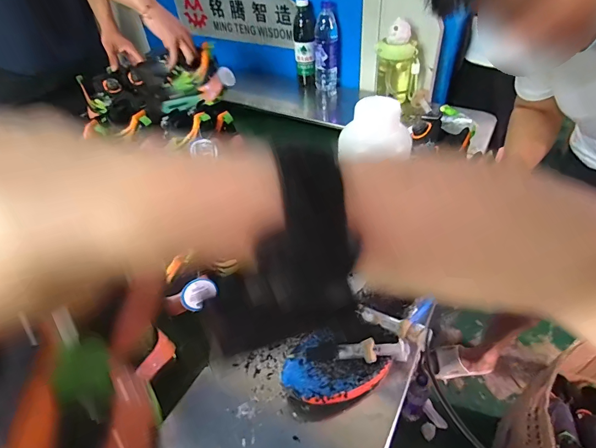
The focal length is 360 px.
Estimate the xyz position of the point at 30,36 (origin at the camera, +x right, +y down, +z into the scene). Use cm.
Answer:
(-70.2, -49.5, 103.8)

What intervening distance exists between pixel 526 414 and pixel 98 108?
120.2cm

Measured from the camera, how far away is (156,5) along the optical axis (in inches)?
31.15

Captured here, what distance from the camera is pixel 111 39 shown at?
3.399 feet

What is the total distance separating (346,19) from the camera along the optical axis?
0.98 m

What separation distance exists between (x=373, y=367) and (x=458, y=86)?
1098mm

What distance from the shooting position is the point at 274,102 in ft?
4.24

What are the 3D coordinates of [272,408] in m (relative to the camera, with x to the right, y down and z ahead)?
(-0.028, 0.213, 0.413)

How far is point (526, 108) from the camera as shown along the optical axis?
0.64 meters

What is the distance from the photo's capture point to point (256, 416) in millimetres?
408

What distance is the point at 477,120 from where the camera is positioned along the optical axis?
869 mm

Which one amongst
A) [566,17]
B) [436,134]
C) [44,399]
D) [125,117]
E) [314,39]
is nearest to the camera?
[44,399]

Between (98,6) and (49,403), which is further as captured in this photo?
(98,6)

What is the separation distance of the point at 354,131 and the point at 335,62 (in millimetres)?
705

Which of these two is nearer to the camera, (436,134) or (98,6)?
(436,134)

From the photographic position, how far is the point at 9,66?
1.05m

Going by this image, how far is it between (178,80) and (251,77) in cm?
46.5

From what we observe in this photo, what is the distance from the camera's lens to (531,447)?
60.8 centimetres

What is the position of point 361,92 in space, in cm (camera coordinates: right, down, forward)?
(19.7, -39.7, 108.6)

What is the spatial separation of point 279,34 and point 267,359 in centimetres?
99.4

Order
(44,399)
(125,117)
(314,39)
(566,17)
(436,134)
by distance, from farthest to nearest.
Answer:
1. (314,39)
2. (125,117)
3. (436,134)
4. (566,17)
5. (44,399)

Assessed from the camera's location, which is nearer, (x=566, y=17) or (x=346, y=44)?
(x=566, y=17)

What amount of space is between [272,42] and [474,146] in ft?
2.34
